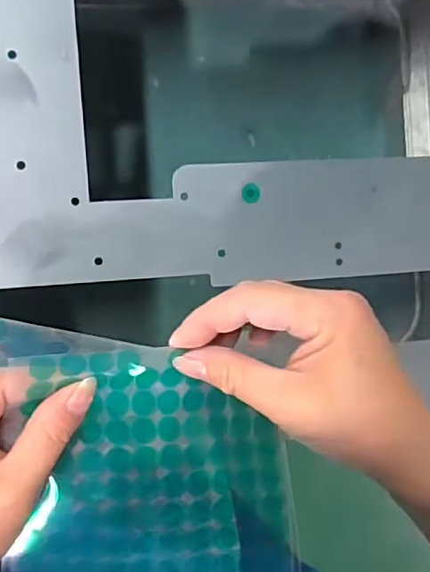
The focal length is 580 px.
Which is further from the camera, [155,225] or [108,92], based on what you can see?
[108,92]

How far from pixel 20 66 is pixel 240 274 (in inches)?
6.66

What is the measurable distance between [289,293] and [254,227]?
0.11 meters

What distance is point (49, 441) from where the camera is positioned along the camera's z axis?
231 millimetres

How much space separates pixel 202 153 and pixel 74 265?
202 millimetres

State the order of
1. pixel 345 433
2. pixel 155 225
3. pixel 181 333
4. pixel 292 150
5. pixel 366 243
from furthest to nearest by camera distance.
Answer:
pixel 292 150, pixel 366 243, pixel 155 225, pixel 181 333, pixel 345 433

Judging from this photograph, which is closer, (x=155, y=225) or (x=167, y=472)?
(x=167, y=472)

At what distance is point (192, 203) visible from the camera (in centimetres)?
33.6

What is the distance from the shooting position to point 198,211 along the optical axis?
33.7 cm

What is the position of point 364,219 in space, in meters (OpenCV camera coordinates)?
(0.088, -0.040, 0.369)

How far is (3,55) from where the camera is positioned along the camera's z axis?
0.30 metres

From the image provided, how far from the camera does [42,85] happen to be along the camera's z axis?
12.20 inches

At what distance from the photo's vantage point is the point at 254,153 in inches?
19.43

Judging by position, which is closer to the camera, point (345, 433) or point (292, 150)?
point (345, 433)

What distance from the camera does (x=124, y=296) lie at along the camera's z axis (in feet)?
1.53

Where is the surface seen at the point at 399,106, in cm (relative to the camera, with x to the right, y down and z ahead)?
(15.0, -15.0, 52.0)

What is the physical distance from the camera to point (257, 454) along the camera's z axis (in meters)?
0.29

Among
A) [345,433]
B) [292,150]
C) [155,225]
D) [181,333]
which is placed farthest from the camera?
[292,150]

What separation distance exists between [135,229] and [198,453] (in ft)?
0.42

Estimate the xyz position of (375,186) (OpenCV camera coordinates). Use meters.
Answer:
(0.094, -0.060, 0.372)

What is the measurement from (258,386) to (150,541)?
90 mm

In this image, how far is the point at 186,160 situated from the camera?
47.4 cm

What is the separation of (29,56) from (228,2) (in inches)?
8.85
